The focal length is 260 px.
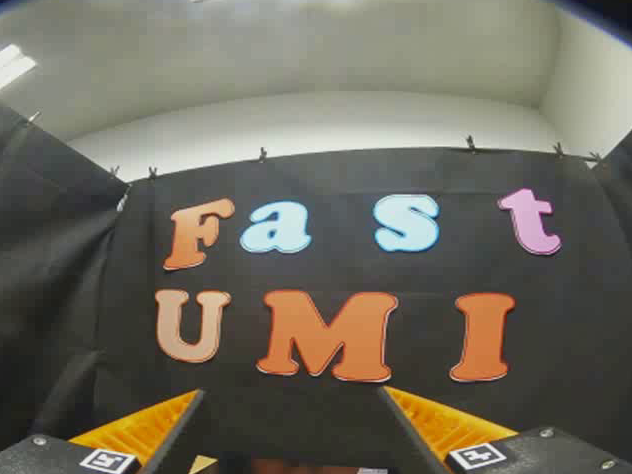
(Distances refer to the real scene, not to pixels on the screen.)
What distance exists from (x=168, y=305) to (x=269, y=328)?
39.1 cm

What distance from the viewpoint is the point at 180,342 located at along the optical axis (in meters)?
0.754

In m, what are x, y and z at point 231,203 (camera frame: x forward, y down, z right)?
(0.983, -0.140, -0.323)

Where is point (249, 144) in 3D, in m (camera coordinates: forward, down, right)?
(1.449, -0.569, -0.366)

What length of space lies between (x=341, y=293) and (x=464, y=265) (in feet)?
1.528

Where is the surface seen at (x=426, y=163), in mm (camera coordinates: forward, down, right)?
(1011, -336, 478)

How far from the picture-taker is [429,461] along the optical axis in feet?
0.199

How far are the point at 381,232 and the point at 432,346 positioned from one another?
1.365 feet

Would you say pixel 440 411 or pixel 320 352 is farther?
pixel 320 352

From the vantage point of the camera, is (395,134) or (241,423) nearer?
(241,423)

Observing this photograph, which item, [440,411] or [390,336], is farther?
[390,336]

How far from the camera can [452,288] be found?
2.568 feet

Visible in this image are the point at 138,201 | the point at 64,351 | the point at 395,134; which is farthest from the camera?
the point at 395,134

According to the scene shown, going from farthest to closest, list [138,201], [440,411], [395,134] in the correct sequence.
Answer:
[395,134] → [138,201] → [440,411]

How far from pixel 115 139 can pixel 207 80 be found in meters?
0.908

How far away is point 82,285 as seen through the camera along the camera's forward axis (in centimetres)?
63.1

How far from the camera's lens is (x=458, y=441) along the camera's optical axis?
69mm

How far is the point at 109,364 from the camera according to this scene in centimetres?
62.3

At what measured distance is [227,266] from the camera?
87.3 centimetres

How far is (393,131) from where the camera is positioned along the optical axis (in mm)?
1451

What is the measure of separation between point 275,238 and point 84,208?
761 mm

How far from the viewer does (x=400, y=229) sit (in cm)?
89.1

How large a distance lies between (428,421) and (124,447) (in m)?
0.132
